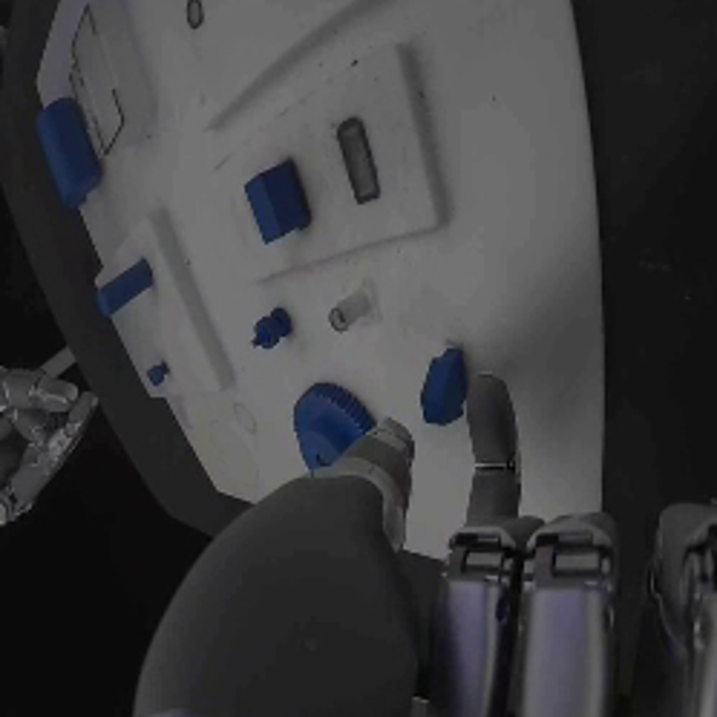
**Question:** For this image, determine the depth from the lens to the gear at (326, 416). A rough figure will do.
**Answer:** Looks like 21 cm.

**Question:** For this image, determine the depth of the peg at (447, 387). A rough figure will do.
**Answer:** Looks like 15 cm.

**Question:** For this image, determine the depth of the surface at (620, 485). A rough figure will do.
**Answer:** Looks like 14 cm.

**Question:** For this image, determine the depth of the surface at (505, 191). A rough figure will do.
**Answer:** Looks like 12 cm.

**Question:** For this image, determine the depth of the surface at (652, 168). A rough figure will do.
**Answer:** Looks like 9 cm.

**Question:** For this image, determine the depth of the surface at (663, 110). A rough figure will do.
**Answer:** Looks like 9 cm.

